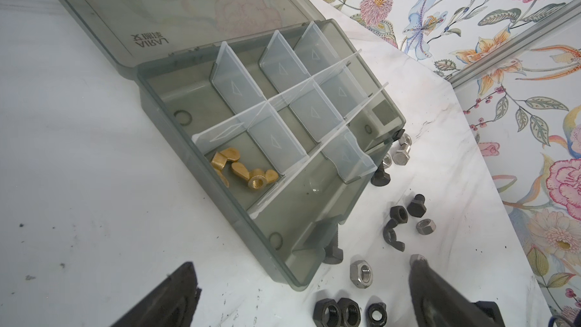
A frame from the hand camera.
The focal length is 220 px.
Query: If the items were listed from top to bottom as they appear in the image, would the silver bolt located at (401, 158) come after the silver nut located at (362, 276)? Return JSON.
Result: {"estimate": "no"}
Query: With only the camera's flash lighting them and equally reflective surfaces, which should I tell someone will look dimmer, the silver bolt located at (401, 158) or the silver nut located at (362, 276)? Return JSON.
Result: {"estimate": "the silver bolt"}
